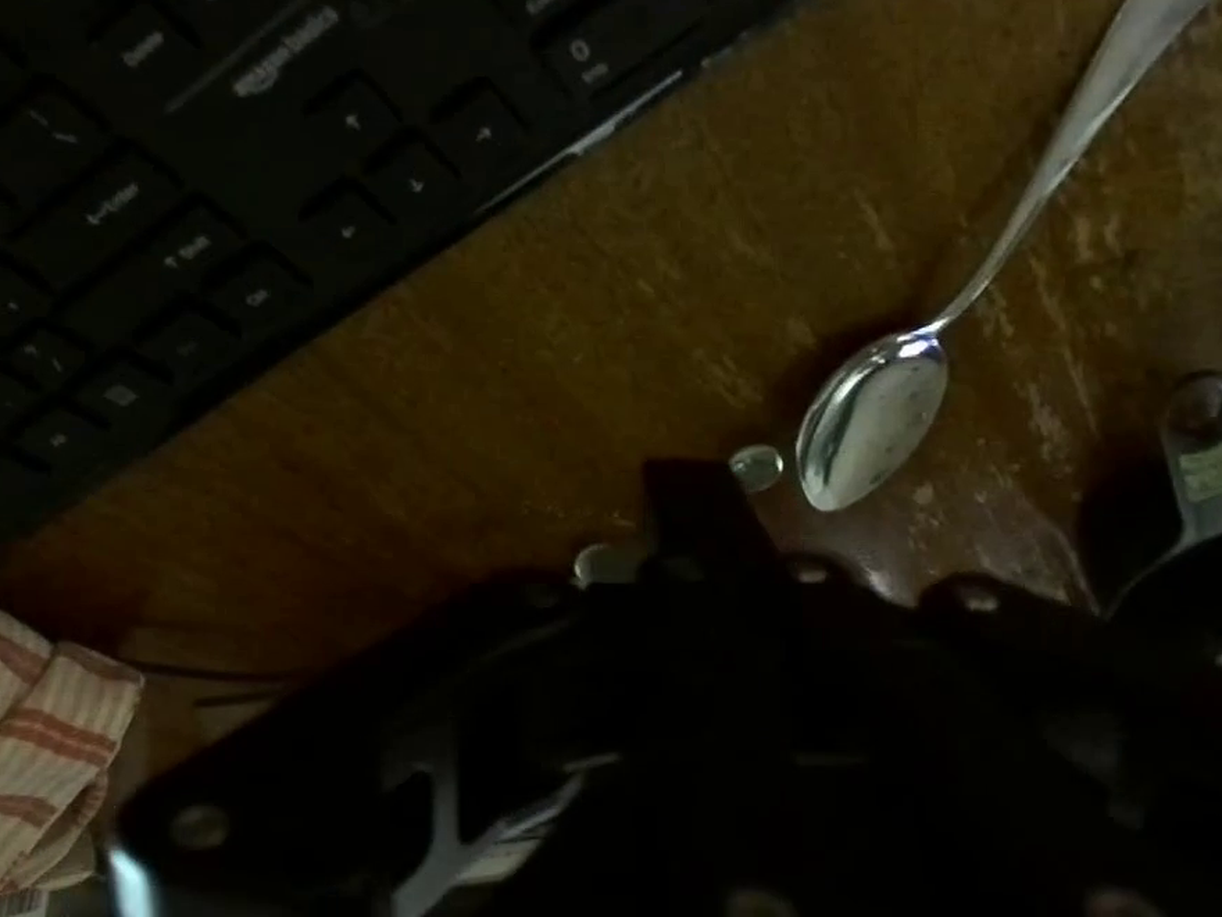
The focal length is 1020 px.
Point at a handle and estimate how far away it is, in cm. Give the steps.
Pixel: (1204, 411)
Edges: (1200, 373), (1213, 536)
Span in the image = sqrt((1213 - 1200)**2 + (536 - 373)**2) = 164 px
True span ~ 5.4 cm
Distance from the camera = focal length * true span / span in the image = 1020 * 5.4 / 164 = 33.6 cm
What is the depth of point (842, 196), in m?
0.267
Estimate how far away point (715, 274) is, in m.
0.280
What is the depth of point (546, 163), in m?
0.235
